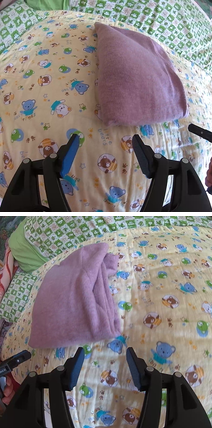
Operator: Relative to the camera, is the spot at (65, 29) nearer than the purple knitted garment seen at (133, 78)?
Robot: no
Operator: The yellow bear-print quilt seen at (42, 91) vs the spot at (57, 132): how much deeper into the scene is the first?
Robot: My estimate is 2.3 cm.
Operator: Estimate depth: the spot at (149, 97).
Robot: 17.3 cm.
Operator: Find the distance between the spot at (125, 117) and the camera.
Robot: Depth: 15.3 cm.
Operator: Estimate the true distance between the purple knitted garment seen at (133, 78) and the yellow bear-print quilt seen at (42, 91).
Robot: It comes to 17.3 cm.
